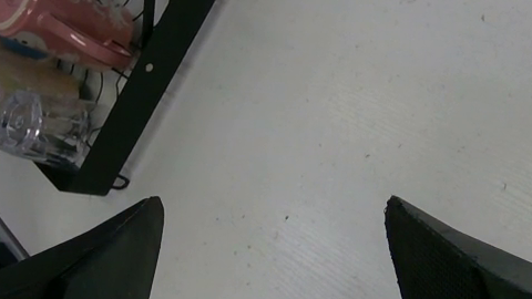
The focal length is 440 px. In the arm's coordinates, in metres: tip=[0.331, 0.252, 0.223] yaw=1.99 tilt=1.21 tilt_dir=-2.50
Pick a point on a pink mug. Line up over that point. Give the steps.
Pink mug: at (39, 7)
Spot straight below the gripper: (416, 232)
Gap right in the image: about -0.289 m
Gap up in the image: about 0.206 m
Image right, in the arm's axes = (cos(yaw), sin(yaw)) = (cos(1.99), sin(1.99)) = (-0.407, 0.913)
Image up, in the arm's axes = (-sin(yaw), cos(yaw)) = (-0.913, -0.407)
Move = gap right * image right + gap up * image up = -0.289 * (-0.407, 0.913) + 0.206 * (-0.913, -0.407) = (-0.070, -0.348) m
Target = tip + move = (0.331, 0.252) + (-0.070, -0.348) = (0.261, -0.096) m
Distance to move = sqrt((-0.070)^2 + (-0.348)^2) = 0.355 m
Already lined up (within 0.02 m)? 0.355 >= 0.02, so no
